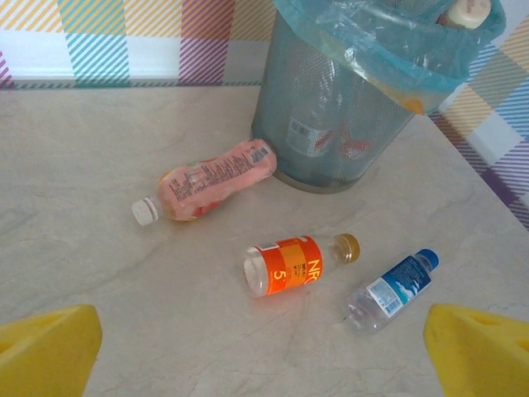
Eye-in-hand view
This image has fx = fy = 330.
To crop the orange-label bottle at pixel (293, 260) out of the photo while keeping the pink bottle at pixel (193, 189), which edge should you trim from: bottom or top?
Bottom
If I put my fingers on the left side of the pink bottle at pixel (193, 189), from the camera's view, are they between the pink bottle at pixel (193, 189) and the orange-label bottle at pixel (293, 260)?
No
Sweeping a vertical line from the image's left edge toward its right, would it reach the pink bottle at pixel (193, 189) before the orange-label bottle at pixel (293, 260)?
Yes
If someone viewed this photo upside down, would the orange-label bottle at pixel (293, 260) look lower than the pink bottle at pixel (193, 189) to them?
No
